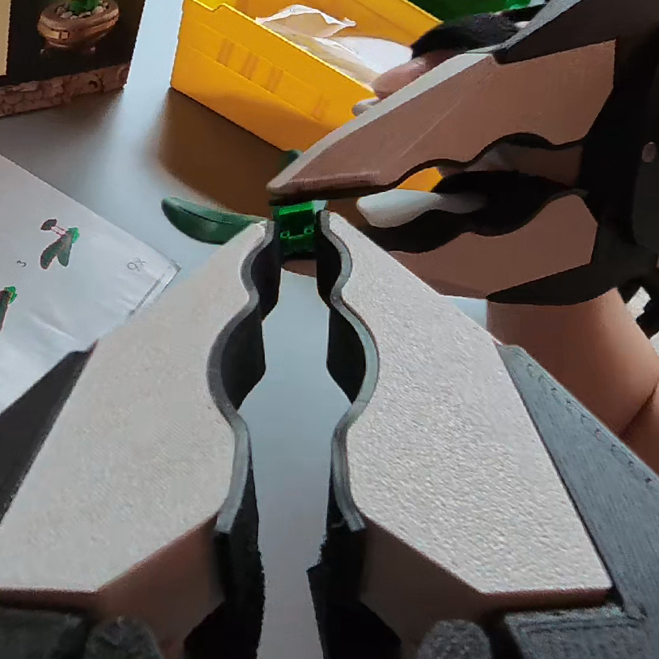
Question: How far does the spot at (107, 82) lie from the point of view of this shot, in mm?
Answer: Approx. 525 millimeters

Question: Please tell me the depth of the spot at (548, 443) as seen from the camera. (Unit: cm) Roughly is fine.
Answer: Approx. 8 centimeters

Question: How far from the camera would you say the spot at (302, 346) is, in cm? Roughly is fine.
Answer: Approx. 47 centimeters

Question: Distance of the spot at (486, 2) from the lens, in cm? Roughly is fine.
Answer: Approx. 76 centimeters

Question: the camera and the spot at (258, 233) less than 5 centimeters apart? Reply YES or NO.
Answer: NO

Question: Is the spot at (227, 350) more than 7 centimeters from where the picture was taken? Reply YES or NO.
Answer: YES

